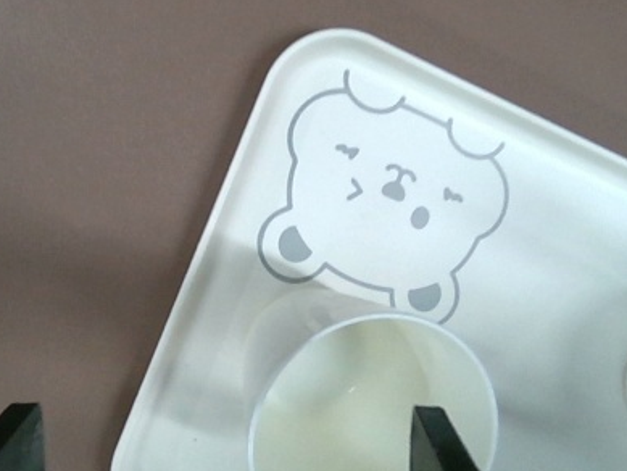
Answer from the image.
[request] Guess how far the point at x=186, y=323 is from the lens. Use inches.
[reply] 9.7 inches.
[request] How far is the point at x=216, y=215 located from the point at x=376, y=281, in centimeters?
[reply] 7.3 centimeters.
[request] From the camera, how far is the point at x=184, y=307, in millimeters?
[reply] 244 millimeters.
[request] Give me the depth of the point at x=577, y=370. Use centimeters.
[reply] 29.8 centimeters.
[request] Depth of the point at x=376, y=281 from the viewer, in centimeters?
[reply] 26.5 centimeters.
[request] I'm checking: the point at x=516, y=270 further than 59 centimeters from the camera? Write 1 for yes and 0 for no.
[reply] 0
